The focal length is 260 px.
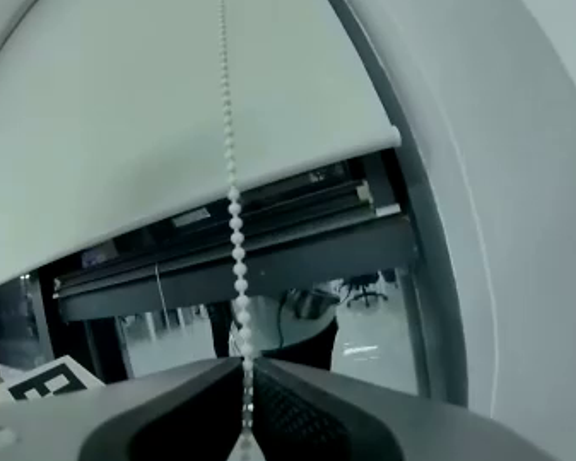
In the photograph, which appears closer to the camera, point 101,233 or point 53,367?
point 53,367

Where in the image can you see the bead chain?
(231, 180)

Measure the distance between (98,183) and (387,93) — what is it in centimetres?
47.0

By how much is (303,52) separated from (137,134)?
0.913 ft

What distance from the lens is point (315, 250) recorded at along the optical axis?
0.38 meters

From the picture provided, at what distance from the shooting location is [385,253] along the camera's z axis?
0.36m

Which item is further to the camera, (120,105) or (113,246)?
(113,246)

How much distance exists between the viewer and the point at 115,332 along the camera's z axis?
654 mm

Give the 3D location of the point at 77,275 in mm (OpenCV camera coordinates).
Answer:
(-510, 111, 502)

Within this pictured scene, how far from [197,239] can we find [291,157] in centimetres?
22.8

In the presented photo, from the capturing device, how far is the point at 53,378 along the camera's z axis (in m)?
0.12

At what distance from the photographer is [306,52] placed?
31.6cm

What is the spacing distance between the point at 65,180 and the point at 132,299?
278 millimetres

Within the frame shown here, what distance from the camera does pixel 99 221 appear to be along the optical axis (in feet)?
1.18

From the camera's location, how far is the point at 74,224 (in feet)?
1.23

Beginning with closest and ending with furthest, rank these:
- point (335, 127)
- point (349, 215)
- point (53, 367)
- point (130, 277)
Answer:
point (53, 367) → point (335, 127) → point (349, 215) → point (130, 277)

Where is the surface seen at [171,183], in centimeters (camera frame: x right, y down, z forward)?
(-16.0, -6.7, 33.1)

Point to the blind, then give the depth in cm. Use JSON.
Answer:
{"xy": [158, 93], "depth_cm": 35.2}

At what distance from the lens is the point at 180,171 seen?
33.0 cm
